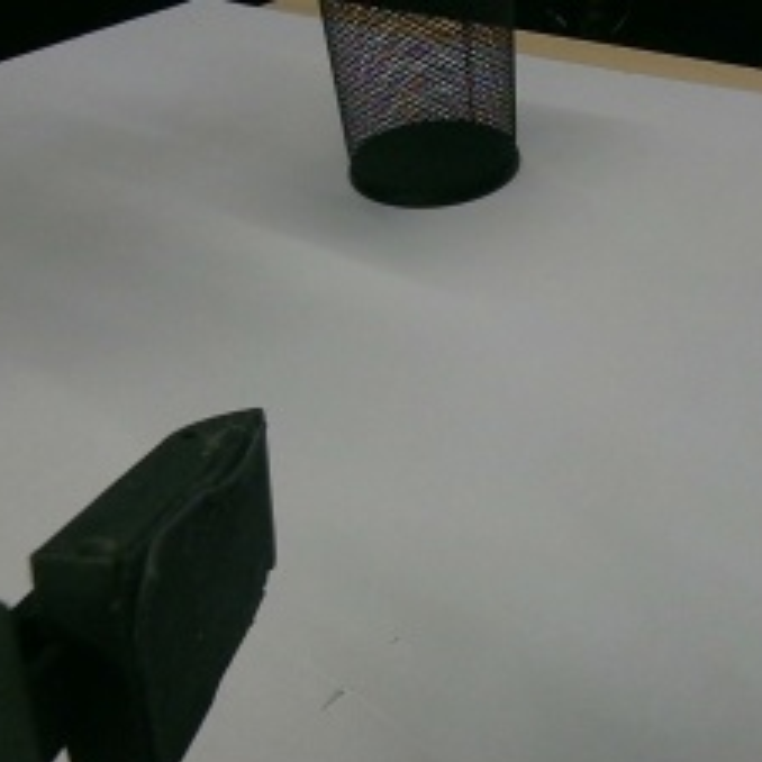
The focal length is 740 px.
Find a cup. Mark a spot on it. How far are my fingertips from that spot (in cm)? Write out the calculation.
Where the fingertips would meet: pixel (545, 446), depth: about 11.2 cm
Cup: pixel (426, 92), depth: about 29.6 cm
Forward = object depth - fingertip depth = 29.6 - 11.2 = 18.4 cm
Right of the fingertips: about -3.3 cm
Down from the fingertips: about -13.2 cm
Distance = sqrt(forward^2 + right^2 + down^2) = sqrt(18.4^2 + (-3.3)^2 + (-13.2)^2) = 22.9 cm
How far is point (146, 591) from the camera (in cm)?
6.2
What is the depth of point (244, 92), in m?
0.447
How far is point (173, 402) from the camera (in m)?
0.245
